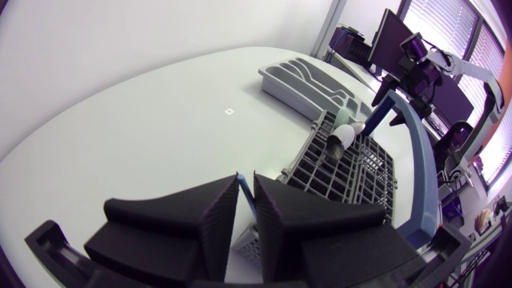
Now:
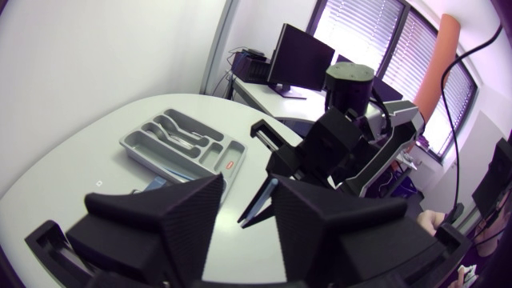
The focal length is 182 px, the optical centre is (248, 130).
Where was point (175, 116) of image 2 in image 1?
[306, 65]
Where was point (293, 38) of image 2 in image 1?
[392, 24]
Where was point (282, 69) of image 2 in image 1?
[379, 53]
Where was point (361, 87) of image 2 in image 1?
moved
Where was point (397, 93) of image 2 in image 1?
[469, 103]
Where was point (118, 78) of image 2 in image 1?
[240, 17]
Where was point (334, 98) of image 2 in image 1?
moved
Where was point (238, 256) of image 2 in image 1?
hidden
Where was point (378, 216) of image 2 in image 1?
on the gripper
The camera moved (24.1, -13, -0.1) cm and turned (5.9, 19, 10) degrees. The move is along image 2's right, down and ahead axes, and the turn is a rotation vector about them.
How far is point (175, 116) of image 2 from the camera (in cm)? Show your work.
Same point in image 1: (306, 65)
Lens distortion: too large to triangulate
Estimated depth: about 67.9 cm
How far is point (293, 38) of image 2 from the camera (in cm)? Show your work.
Same point in image 1: (392, 24)
Lens distortion: too large to triangulate
Estimated depth: about 115.1 cm
